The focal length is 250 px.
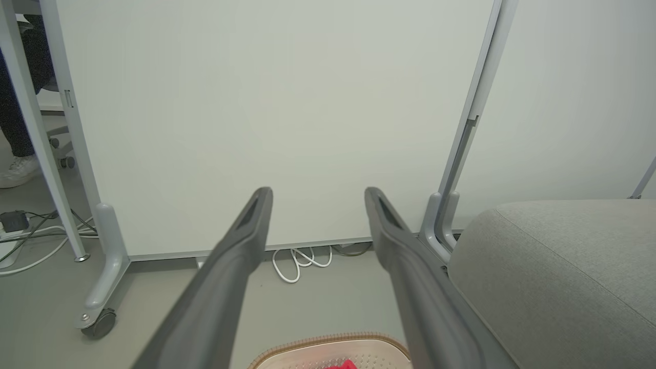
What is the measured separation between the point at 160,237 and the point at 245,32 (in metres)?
0.559

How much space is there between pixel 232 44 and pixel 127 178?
0.397m

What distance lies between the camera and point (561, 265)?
408 mm

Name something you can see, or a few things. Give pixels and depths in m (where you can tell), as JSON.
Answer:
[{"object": "red clothing", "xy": [345, 368]}, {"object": "seat", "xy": [559, 267], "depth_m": 0.409}]

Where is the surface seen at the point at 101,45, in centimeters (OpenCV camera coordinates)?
(-43.8, -25.6, 46.5)

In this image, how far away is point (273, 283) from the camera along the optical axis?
730 mm

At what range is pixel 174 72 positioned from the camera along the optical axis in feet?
1.694

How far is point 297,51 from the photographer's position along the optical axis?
1.826 ft

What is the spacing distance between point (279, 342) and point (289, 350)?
185 mm

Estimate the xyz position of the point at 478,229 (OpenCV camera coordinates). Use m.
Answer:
(0.358, 0.123, 0.580)

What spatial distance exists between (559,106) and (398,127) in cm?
59.2

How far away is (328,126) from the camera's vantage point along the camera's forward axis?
2.124 ft

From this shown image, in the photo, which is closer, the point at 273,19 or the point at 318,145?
the point at 273,19

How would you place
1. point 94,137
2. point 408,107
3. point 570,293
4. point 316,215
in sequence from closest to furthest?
1. point 570,293
2. point 94,137
3. point 408,107
4. point 316,215

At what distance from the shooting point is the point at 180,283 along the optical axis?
0.693 meters

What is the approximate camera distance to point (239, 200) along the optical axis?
670mm

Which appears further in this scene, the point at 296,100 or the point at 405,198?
the point at 405,198

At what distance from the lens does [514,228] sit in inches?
19.99
